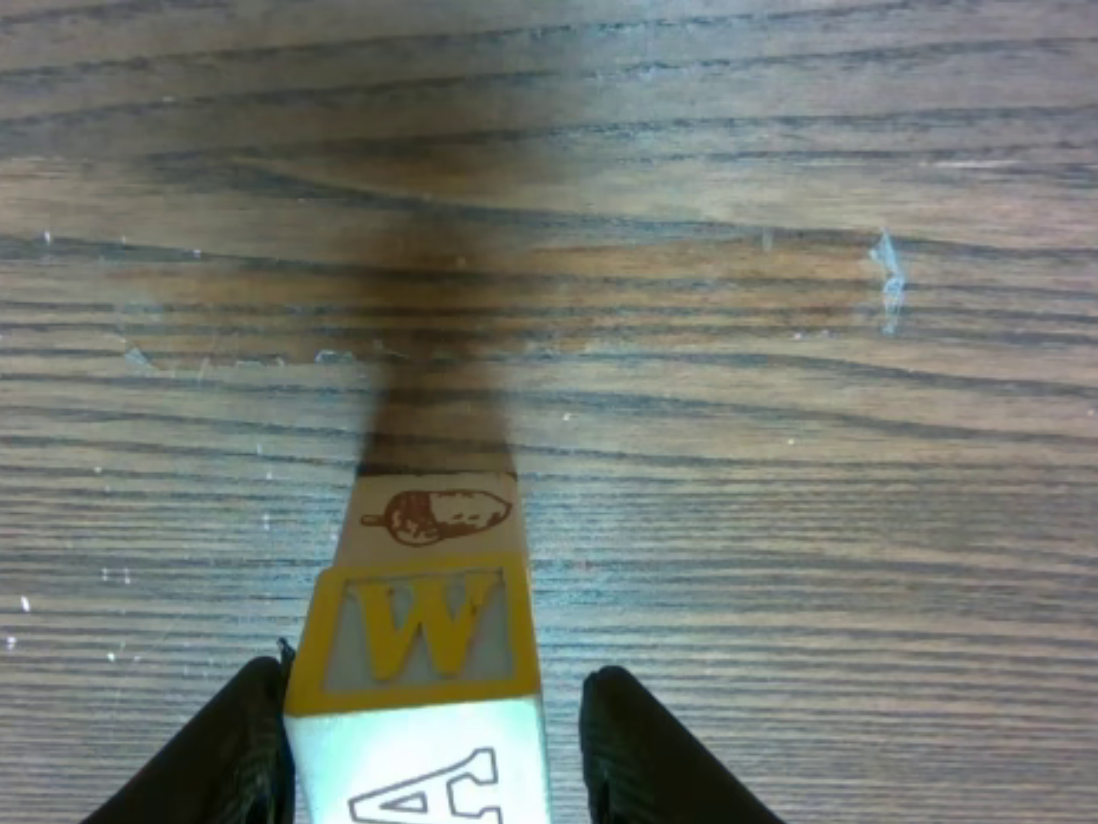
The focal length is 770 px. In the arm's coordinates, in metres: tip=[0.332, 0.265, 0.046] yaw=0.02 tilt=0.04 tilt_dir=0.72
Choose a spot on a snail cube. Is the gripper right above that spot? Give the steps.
Snail cube: at (414, 707)
Spot straight below the gripper: (456, 703)
Gap right in the image ≈ -0.005 m
Gap up in the image ≈ 0.009 m
Image right, in the arm's axes = (cos(yaw), sin(yaw)) = (cos(0.02), sin(0.02)) = (1.000, 0.020)
Image up, in the arm's axes = (-sin(yaw), cos(yaw)) = (-0.020, 1.000)
Move = gap right × image right + gap up × image up = -0.005 × (1.000, 0.020) + 0.009 × (-0.020, 1.000) = (-0.005, 0.009) m
New position = tip + move = (0.332, 0.265) + (-0.005, 0.009) = (0.327, 0.274) m
Distance to move = √((-0.005)² + 0.009²) = 0.010 m
Lined up (within 0.02 m)? 0.010 < 0.02, so yes
